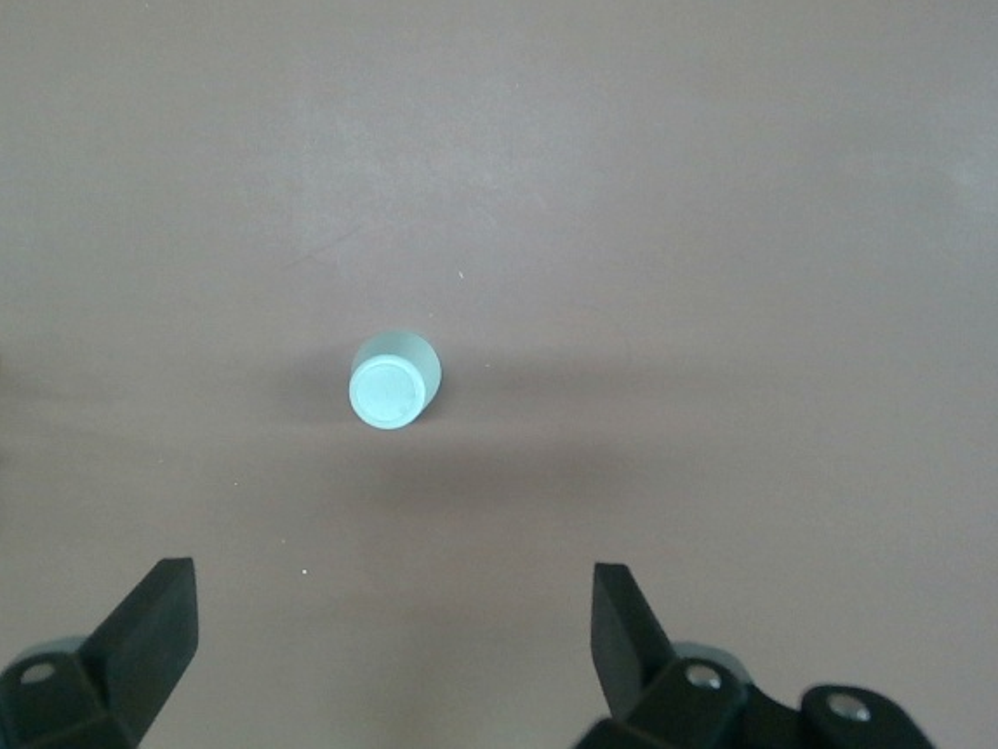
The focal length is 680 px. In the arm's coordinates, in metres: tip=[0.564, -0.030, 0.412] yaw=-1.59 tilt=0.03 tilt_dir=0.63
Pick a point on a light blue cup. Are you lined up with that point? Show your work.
Light blue cup: pixel (397, 367)
Where the gripper would land: (438, 363)
Offset right in the picture ≈ -0.028 m
Offset up in the picture ≈ 0.007 m
Picture right, in the arm's axes = (cos(yaw), sin(yaw)) = (cos(-1.59), sin(-1.59)) = (-0.019, -1.000)
Picture up, in the arm's axes = (-sin(yaw), cos(yaw)) = (1.000, -0.019)
Move = offset right * picture right + offset up * picture up = -0.028 * (-0.019, -1.000) + 0.007 * (1.000, -0.019) = (0.008, 0.028) m
Target = tip + move = (0.564, -0.030) + (0.008, 0.028) = (0.572, -0.002) m
Distance to move = sqrt(0.008^2 + 0.028^2) = 0.029 m
Lined up (within 0.02 m)? 0.029 >= 0.02, so no
